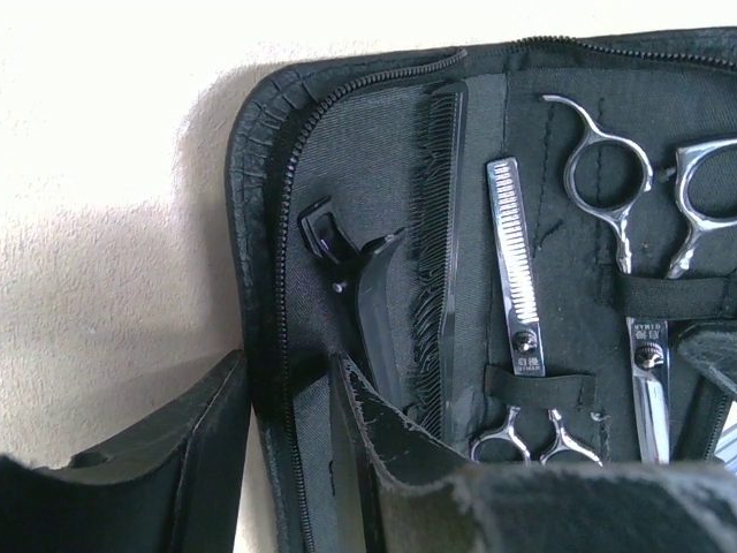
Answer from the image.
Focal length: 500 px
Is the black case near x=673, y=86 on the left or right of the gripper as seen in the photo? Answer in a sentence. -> To grasp the black case near x=673, y=86, the jaws have to slide right.
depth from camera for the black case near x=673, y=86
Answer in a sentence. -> The depth of the black case near x=673, y=86 is 144 mm.
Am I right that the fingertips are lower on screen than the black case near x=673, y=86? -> Yes.
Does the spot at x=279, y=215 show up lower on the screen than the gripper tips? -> No.
